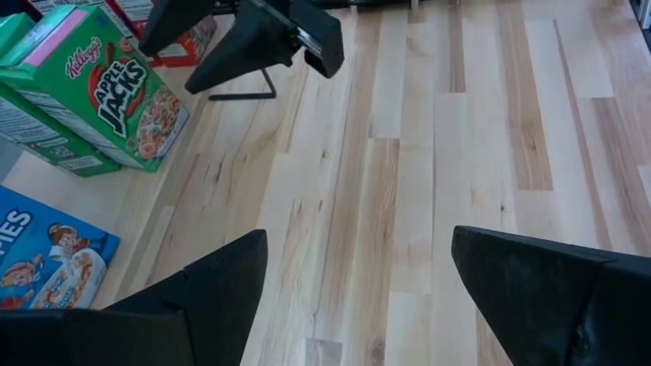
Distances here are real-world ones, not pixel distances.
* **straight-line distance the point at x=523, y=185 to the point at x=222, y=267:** 40.2 centimeters
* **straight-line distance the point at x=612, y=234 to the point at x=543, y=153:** 11.4 centimeters
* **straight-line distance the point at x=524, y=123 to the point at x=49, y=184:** 55.0 centimeters
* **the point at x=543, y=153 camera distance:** 40.1 centimeters
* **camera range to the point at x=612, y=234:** 34.3 centimeters
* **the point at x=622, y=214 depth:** 35.1 centimeters
